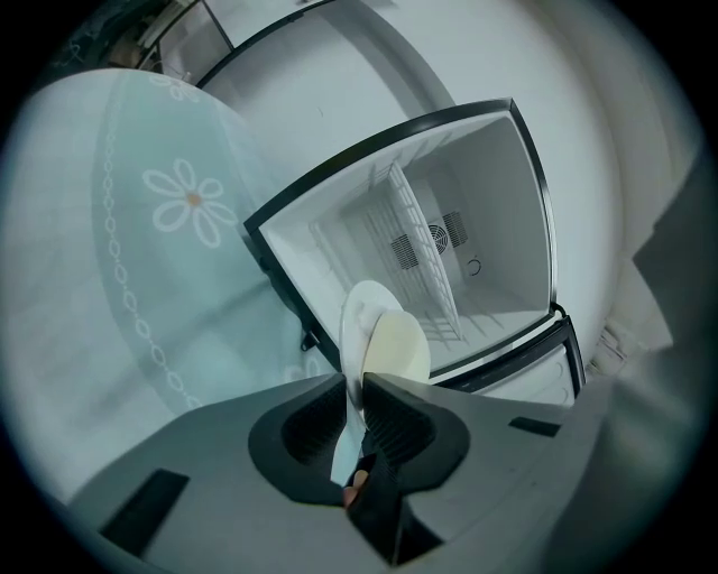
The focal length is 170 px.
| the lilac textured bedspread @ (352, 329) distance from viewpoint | Not in this picture. |
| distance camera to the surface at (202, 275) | 15.4 centimeters. |
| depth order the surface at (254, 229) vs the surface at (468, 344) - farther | The surface at (468, 344). |
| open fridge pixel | (477, 213) |
